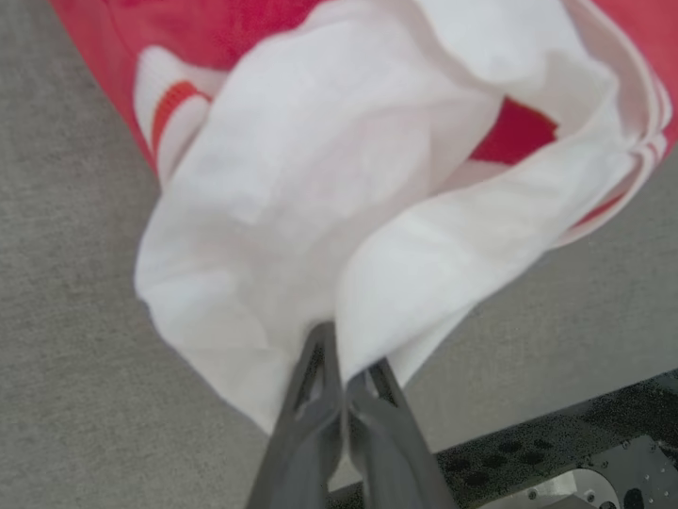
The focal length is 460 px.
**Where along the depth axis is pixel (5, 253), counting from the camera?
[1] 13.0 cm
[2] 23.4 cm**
1

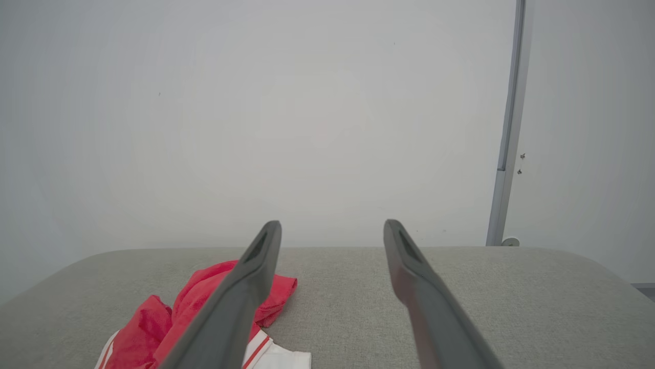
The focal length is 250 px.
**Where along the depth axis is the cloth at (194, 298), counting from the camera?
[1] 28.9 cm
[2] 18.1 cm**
1

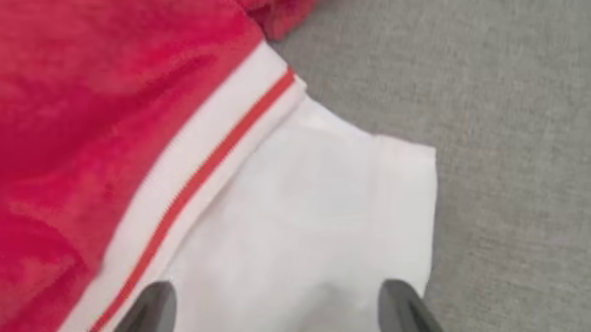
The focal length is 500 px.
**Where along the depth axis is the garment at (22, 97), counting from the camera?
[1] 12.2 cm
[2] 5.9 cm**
1

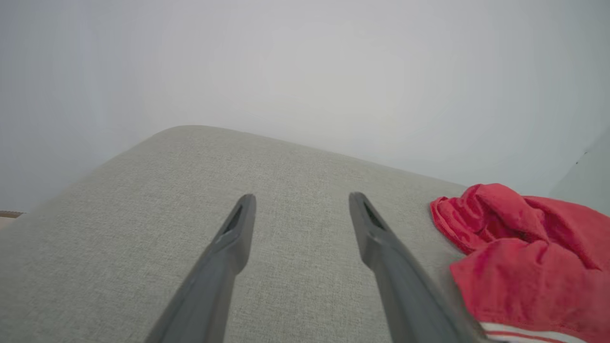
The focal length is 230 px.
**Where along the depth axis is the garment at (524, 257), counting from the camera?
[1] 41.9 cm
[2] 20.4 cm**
2

